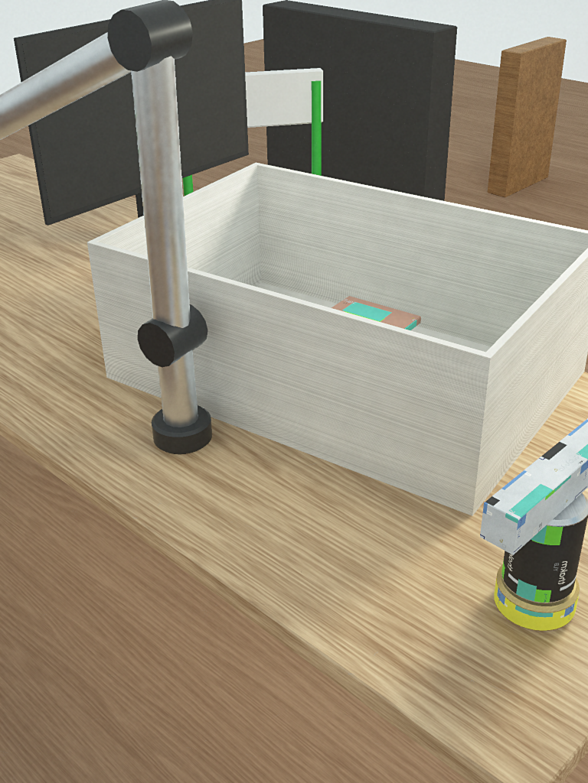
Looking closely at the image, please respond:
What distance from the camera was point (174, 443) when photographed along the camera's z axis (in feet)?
3.972

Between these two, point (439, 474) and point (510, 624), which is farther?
point (439, 474)

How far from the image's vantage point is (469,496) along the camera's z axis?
1.097 metres

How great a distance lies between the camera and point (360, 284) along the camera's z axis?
1538 mm

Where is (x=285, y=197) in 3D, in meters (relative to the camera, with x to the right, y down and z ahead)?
(-0.013, -0.325, 1.544)

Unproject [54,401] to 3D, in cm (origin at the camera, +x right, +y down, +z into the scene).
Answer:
(-34.8, 1.5, 134.0)

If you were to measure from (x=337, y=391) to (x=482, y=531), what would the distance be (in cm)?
33.8

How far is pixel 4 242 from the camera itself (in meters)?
1.847

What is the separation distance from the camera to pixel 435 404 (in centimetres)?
106.3

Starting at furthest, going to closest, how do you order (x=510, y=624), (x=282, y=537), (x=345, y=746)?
1. (x=345, y=746)
2. (x=282, y=537)
3. (x=510, y=624)

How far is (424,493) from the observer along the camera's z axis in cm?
113.6

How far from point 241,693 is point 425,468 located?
0.887 m

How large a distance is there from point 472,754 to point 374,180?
269.0 cm

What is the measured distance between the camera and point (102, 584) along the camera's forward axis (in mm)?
2063

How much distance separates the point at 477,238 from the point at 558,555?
2.025 ft

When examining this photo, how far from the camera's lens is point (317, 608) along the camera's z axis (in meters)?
0.984

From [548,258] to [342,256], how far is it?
13.94 inches

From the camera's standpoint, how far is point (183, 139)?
5.838 ft

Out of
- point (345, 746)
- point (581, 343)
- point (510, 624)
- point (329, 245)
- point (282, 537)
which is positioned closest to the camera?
point (510, 624)

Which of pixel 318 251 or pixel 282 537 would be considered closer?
pixel 282 537

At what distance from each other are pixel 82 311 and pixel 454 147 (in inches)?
137.43

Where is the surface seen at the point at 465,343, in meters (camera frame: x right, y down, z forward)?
(0.272, -0.076, 1.460)

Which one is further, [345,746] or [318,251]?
[345,746]
